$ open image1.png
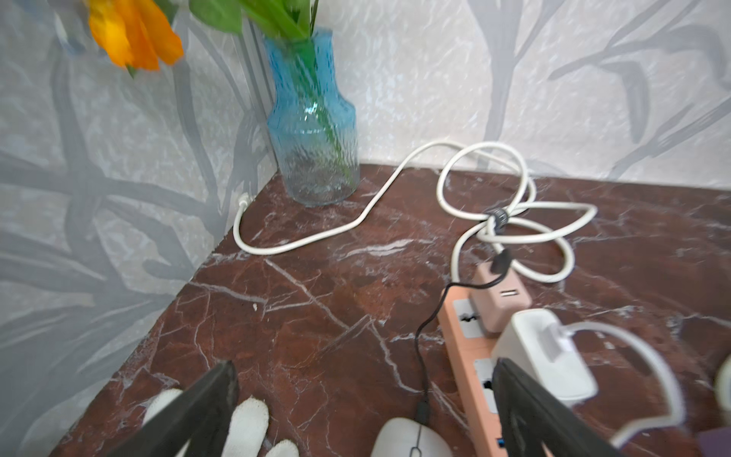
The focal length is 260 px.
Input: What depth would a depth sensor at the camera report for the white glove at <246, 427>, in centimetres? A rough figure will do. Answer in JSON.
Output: {"result_cm": 20}
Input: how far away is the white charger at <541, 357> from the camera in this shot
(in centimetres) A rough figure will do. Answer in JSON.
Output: {"result_cm": 14}
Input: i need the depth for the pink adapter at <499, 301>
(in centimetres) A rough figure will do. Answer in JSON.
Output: {"result_cm": 18}
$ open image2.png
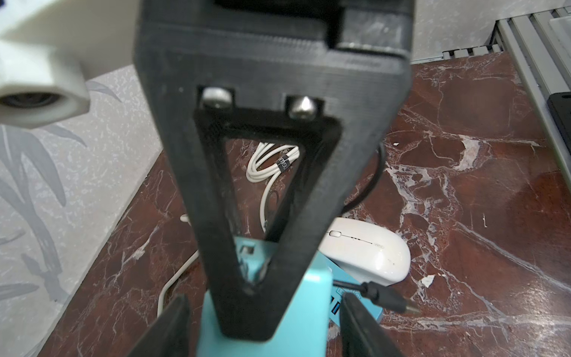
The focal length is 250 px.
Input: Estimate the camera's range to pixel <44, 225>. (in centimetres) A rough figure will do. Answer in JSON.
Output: {"result_cm": 42}
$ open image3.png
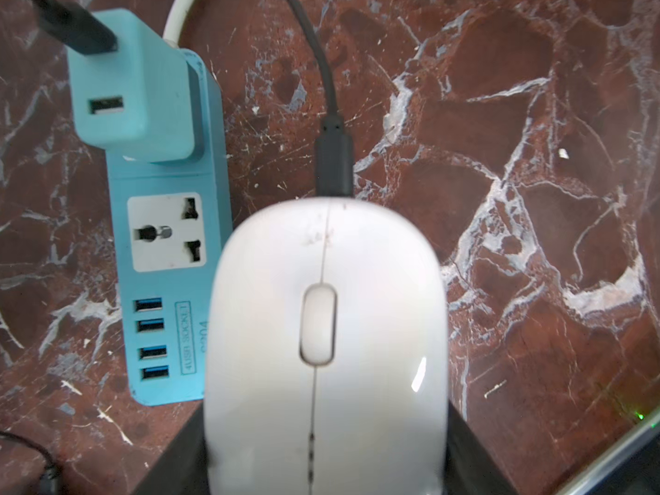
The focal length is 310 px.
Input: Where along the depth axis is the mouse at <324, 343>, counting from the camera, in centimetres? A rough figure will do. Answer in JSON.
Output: {"result_cm": 7}
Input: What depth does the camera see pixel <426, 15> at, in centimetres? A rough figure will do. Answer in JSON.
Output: {"result_cm": 19}
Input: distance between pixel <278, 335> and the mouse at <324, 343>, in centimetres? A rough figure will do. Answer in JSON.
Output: {"result_cm": 1}
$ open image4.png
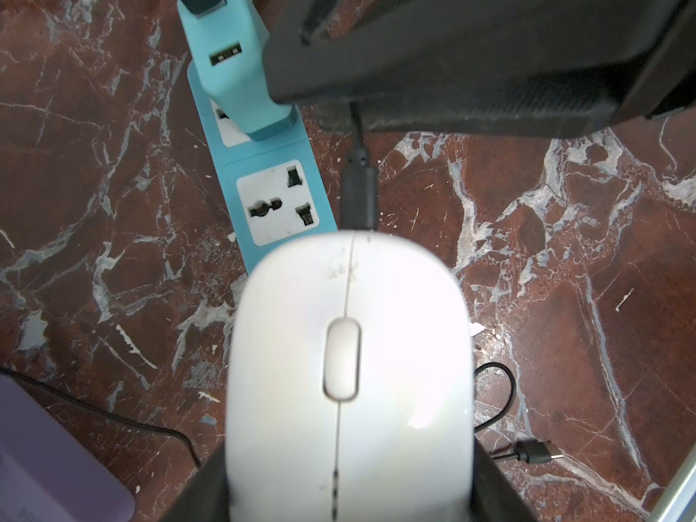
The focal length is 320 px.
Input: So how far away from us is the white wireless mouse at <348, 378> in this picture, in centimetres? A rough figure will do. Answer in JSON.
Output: {"result_cm": 7}
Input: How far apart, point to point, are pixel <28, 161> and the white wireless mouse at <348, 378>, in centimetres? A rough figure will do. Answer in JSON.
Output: {"result_cm": 23}
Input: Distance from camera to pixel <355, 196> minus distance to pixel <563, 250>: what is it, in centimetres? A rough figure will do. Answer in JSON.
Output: {"result_cm": -11}
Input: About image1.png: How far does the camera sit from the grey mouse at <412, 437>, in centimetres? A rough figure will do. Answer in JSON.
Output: {"result_cm": 18}
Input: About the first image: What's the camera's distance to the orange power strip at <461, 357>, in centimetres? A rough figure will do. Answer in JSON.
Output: {"result_cm": 20}
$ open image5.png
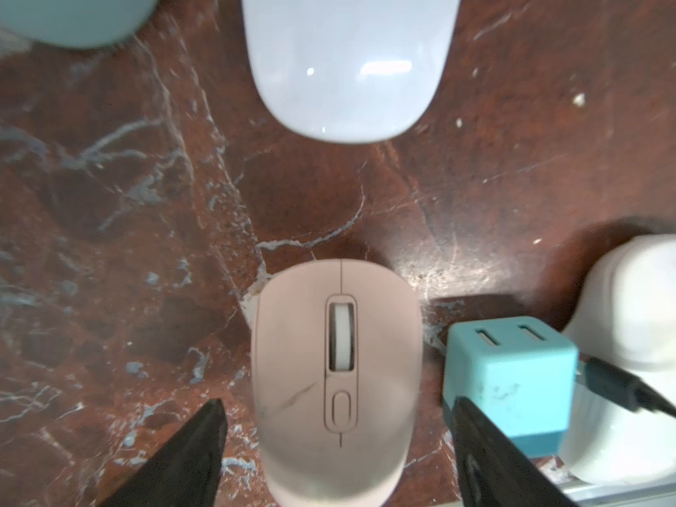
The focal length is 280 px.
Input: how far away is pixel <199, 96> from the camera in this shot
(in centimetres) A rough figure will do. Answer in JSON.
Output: {"result_cm": 9}
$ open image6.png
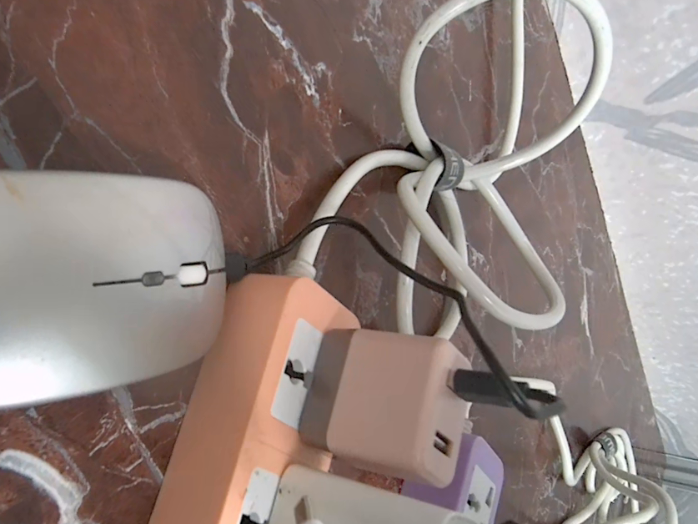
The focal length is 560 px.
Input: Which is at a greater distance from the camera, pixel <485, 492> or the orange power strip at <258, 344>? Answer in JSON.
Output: {"result": "pixel <485, 492>"}
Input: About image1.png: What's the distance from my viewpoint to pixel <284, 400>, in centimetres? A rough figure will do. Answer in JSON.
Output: {"result_cm": 22}
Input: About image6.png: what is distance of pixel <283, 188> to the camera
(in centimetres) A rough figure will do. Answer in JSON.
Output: {"result_cm": 24}
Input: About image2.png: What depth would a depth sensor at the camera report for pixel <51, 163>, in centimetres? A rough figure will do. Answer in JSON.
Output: {"result_cm": 43}
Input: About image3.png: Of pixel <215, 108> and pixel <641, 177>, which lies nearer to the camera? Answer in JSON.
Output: {"result": "pixel <215, 108>"}
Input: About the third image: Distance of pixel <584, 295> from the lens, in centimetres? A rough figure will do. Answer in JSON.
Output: {"result_cm": 22}
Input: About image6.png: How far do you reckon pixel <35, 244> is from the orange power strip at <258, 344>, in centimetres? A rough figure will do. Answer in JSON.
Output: {"result_cm": 9}
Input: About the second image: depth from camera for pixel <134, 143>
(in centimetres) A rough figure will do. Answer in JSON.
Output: {"result_cm": 58}
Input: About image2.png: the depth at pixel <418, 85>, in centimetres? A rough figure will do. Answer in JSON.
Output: {"result_cm": 48}
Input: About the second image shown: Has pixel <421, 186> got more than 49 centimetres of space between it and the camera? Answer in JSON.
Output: {"result": false}
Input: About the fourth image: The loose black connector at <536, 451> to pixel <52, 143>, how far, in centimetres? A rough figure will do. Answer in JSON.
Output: {"result_cm": 33}
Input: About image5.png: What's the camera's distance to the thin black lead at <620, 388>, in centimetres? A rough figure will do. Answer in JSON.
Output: {"result_cm": 10}
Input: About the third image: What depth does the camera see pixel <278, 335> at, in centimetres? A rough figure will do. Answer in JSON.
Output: {"result_cm": 7}
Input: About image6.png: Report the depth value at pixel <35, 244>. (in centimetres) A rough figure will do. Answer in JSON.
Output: {"result_cm": 12}
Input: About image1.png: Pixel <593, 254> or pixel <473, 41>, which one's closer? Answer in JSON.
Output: {"result": "pixel <593, 254>"}
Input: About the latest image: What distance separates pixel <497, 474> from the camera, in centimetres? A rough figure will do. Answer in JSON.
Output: {"result_cm": 34}
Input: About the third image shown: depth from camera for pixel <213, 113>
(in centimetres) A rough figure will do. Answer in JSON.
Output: {"result_cm": 16}
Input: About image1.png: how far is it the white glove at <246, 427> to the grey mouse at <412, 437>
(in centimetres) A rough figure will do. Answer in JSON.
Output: {"result_cm": 13}
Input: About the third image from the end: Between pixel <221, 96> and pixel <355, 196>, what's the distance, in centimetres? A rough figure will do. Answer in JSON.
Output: {"result_cm": 7}
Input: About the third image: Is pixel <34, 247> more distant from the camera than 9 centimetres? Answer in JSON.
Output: {"result": true}
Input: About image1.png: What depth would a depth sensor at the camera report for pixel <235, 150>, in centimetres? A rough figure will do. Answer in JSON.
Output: {"result_cm": 42}
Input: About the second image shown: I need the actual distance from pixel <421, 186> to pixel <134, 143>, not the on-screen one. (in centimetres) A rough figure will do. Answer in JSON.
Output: {"result_cm": 60}
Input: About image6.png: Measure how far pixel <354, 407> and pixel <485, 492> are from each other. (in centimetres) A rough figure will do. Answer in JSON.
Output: {"result_cm": 17}
